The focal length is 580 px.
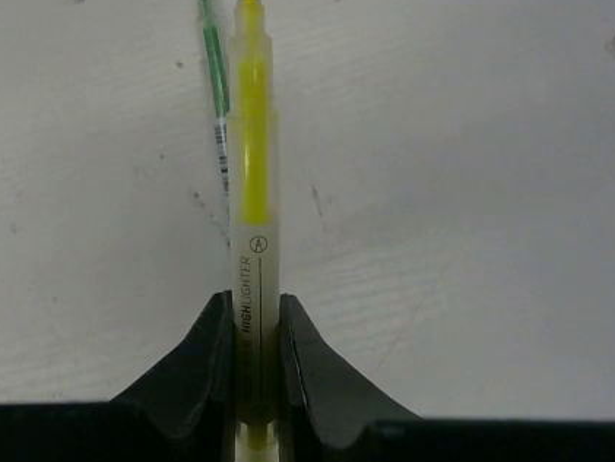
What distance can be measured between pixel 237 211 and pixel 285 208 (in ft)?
0.221

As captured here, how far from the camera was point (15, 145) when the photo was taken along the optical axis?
0.192 metres

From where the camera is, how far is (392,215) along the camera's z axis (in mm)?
214

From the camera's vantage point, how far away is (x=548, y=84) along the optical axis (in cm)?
21.3

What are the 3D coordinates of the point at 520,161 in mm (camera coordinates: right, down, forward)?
(78, -26, 217)

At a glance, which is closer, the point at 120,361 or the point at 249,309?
the point at 249,309

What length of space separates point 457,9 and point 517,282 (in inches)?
4.08

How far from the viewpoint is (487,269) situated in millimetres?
223

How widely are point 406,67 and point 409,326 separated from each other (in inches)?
3.77

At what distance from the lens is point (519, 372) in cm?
23.3

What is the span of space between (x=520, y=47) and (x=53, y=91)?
166 millimetres

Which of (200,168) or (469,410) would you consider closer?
(200,168)

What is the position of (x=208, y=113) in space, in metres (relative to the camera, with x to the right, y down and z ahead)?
(-0.035, -0.041, 0.198)

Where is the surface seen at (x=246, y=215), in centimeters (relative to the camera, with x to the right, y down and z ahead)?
(-1.5, -0.4, 14.0)

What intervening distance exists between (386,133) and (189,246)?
0.082 meters

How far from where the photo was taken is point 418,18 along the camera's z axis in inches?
7.95

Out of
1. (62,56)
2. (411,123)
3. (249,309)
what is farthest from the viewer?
(411,123)

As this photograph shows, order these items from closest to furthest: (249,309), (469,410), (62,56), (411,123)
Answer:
1. (249,309)
2. (62,56)
3. (411,123)
4. (469,410)

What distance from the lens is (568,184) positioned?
22.1 cm

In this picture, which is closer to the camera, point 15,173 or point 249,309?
point 249,309

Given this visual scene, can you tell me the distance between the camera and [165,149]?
199mm

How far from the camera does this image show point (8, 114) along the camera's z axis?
0.623ft

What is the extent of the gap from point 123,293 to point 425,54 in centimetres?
13.8
